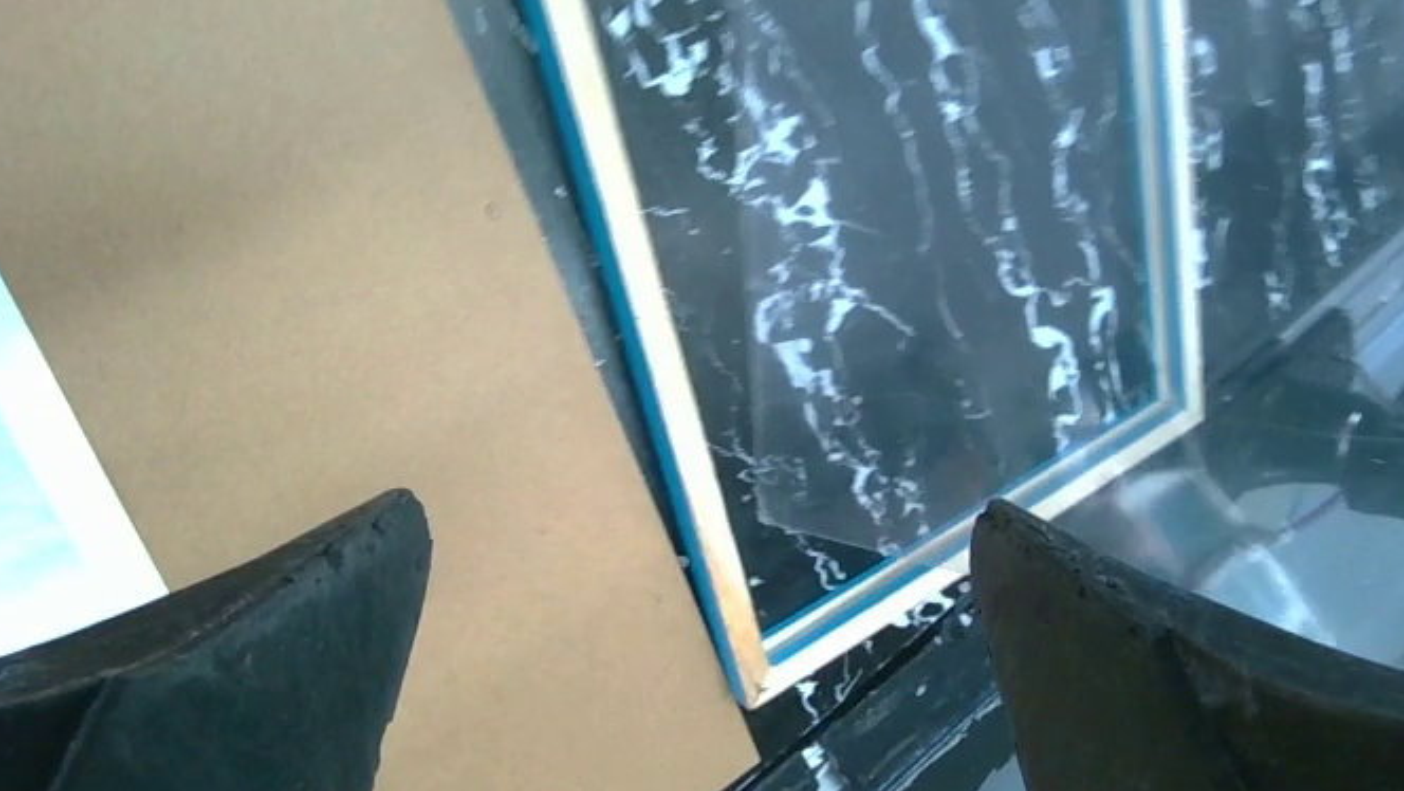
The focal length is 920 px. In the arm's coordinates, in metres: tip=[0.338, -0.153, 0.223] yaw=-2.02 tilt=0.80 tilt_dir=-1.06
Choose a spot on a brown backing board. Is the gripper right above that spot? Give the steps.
Brown backing board: pixel (195, 92)
Where the gripper would land: (403, 322)
Error right in the picture: about -0.057 m
Error up in the picture: about 0.076 m
Picture right, in the arm's axes = (cos(yaw), sin(yaw)) = (cos(-2.02), sin(-2.02)) = (-0.434, -0.901)
Picture up, in the arm's axes = (-sin(yaw), cos(yaw)) = (0.901, -0.434)
Move = error right * picture right + error up * picture up = -0.057 * (-0.434, -0.901) + 0.076 * (0.901, -0.434) = (0.093, 0.018) m
New position = tip + move = (0.338, -0.153) + (0.093, 0.018) = (0.431, -0.135) m
Length of the move = sqrt(0.093^2 + 0.018^2) = 0.095 m
Lined up (within 0.02 m)? 0.095 >= 0.02, so no
